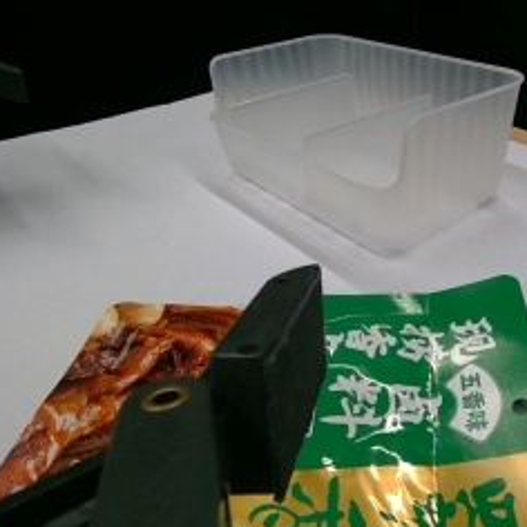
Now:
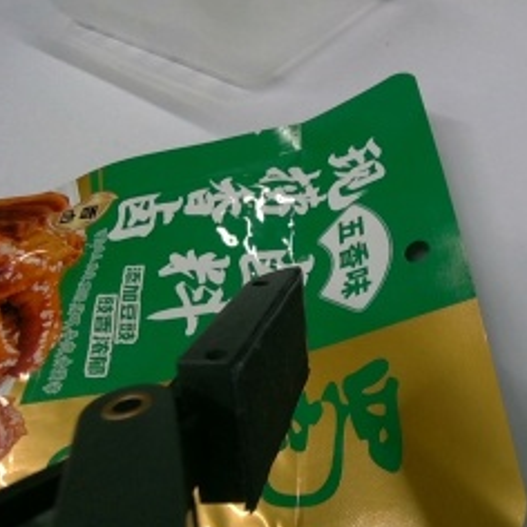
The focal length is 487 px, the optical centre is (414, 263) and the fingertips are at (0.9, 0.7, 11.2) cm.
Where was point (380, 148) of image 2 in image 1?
[491, 326]
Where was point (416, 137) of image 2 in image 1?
[519, 323]
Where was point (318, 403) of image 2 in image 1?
[452, 503]
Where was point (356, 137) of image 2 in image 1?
[472, 313]
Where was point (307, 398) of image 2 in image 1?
[443, 498]
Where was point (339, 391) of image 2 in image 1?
[469, 496]
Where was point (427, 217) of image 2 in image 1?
out of view
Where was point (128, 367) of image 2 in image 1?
[306, 455]
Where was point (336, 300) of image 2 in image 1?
[461, 431]
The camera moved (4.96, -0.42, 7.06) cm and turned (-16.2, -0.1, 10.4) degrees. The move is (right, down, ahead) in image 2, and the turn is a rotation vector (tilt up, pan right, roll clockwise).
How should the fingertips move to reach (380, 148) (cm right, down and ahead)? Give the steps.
Match in image 1: (491, 326)
Lens distortion: small
Without the rotation = (491, 326) rotated by (16.2, 0.1, -10.4) degrees = (490, 173)
Disparity in x = 490 - 380 = 110 px
Pixels from centre = 490 - 414 = 76 px
Depth = (focal length * move right - pixels from centre * move ahead) / disparity = (487 * 4.96 - 76 * 7.06) / 110 = (2415.52 - 536.56) / 110 = 1878.96 / 110 = 17.1 cm
Right of the camera = (x - centre x) * depth / focal length = (380 - 414) * 17.1 / 487 = -1.2 cm
Down from the camera = (y - centre y) * depth / focal length = (148 - 263) * 17.1 / 487 = -4.0 cm
Offset = (right, down, depth) - fingertips = (-1.2, -4.0, 17.1) - (0.9, 0.7, 11.2) = (-2.1, -4.7, 5.9) cm
Is that point where the fingertips would close? no
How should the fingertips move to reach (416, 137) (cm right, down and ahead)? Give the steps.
Match in image 1: (519, 323)
Lens distortion: small
Without the rotation = (519, 323) rotated by (16.2, 0.1, -10.4) degrees = (518, 165)
Disparity in x = 518 - 416 = 102 px
Pixels from centre = 518 - 414 = 104 px
Depth = (focal length * move right - pixels from centre * move ahead) / disparity = (487 * 4.96 - 104 * 7.06) / 102 = (2415.52 - 734.24) / 102 = 1681.28 / 102 = 16.5 cm
Right of the camera = (x - centre x) * depth / focal length = (416 - 414) * 16.5 / 487 = 0.1 cm
Down from the camera = (y - centre y) * depth / focal length = (137 - 263) * 16.5 / 487 = -4.3 cm
Offset = (right, down, depth) - fingertips = (0.1, -4.3, 16.5) - (0.9, 0.7, 11.2) = (-0.8, -5.0, 5.3) cm
Is that point where the fingertips would close? no
